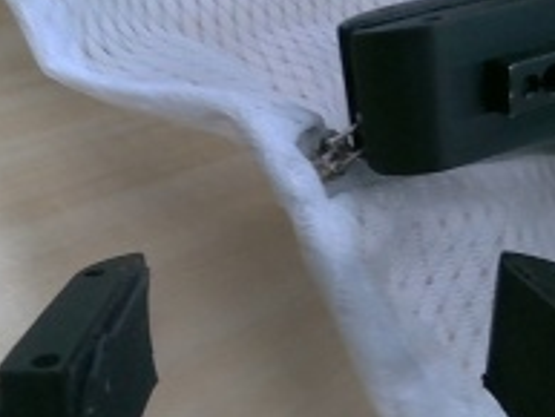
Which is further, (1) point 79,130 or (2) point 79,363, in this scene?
(1) point 79,130

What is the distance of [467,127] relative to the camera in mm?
99

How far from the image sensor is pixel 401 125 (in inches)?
3.93

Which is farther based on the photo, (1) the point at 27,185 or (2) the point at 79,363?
(1) the point at 27,185

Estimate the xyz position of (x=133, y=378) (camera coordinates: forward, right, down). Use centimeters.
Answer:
(8.9, -2.1, 2.5)

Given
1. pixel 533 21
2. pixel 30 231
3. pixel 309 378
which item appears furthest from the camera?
pixel 309 378

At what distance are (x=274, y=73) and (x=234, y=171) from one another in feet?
0.124

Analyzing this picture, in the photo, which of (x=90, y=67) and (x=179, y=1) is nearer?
(x=90, y=67)

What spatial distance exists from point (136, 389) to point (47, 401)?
0.025 metres

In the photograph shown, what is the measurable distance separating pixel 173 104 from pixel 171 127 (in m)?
0.042

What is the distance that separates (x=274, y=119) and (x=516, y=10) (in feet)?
0.147

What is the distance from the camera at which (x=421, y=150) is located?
0.329 feet

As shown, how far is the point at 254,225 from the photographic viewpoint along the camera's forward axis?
17.0 cm

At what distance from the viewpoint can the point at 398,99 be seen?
98 millimetres

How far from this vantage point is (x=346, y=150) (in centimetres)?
11.4

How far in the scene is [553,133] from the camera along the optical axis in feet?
0.344

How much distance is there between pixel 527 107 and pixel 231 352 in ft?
0.287

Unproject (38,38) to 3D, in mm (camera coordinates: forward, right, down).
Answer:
(137, -52, -36)

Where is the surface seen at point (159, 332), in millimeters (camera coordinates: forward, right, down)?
(139, -27, 28)

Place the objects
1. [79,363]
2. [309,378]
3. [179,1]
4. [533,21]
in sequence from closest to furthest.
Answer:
[79,363] < [533,21] < [309,378] < [179,1]

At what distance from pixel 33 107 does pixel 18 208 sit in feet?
0.086

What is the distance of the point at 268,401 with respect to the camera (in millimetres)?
150

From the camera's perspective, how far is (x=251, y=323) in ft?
0.512
